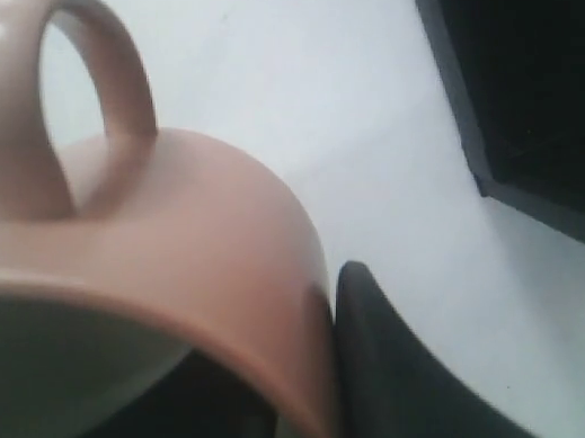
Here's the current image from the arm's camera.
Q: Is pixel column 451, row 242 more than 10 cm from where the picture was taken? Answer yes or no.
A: yes
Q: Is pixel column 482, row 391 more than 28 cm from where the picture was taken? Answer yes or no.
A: no
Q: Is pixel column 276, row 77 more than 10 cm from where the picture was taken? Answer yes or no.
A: yes
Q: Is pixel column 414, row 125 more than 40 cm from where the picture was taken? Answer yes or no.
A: no
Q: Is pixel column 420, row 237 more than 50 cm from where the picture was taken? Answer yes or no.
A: no
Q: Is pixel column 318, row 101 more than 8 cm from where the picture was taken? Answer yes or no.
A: yes
